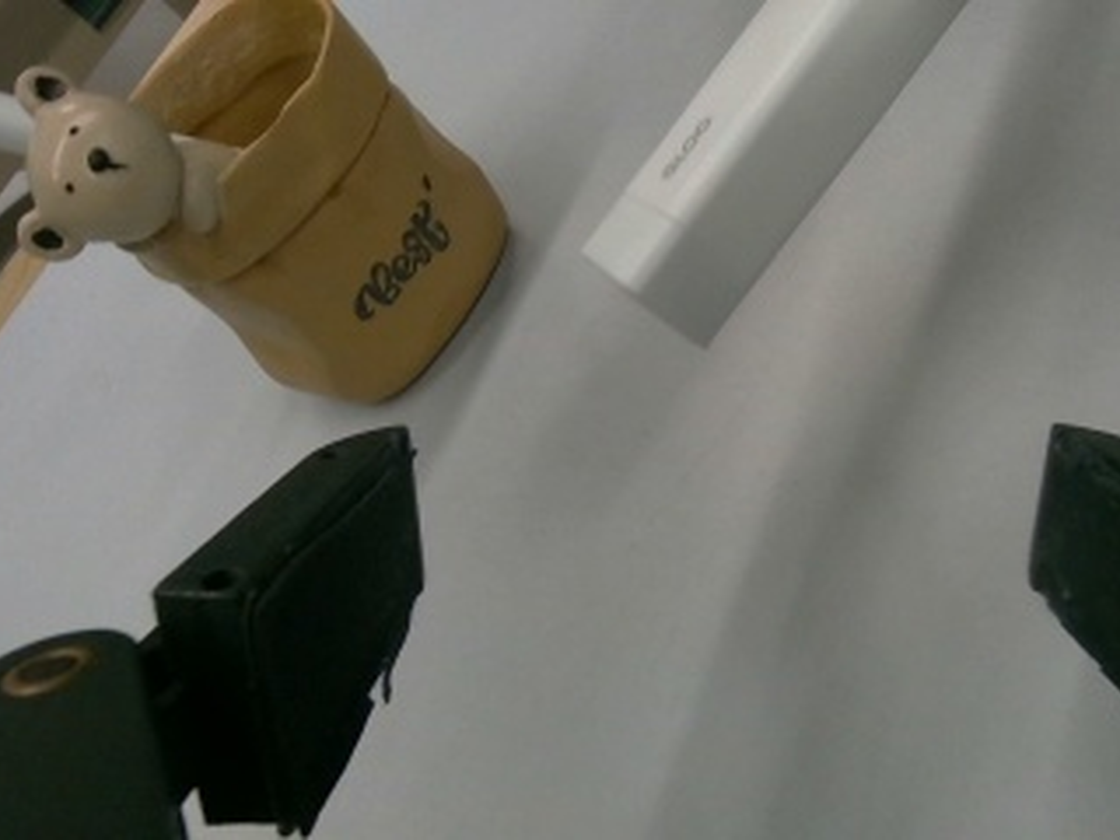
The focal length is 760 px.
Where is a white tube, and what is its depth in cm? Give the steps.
Position in the image: (820, 61)
Opposite edges: (710, 82), (833, 174)
Span in pixels = √((833 - 710)² + (174 - 82)²) = 154 px
Real span ≈ 2.2 cm
Distance = focal length × real span / span in pixels = 760 × 2.2 / 154 = 10.9 cm
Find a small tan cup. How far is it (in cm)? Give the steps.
Position in the image: (341, 264)
Opposite edges: (166, 54), (434, 354)
Span in pixels = √((434 - 166)² + (354 - 54)²) = 402 px
Real span ≈ 10.1 cm
Distance = focal length × real span / span in pixels = 760 × 10.1 / 402 = 19.1 cm
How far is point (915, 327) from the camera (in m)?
0.170
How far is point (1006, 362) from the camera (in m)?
0.159
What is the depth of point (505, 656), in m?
0.175
